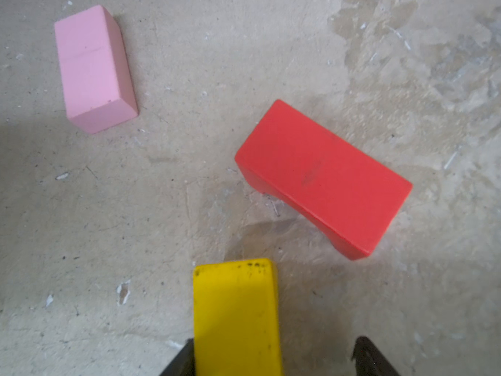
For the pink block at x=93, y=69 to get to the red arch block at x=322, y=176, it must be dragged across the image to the right.
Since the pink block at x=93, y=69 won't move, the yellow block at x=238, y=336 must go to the left in the image to meet it.
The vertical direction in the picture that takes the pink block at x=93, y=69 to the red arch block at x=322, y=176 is down.
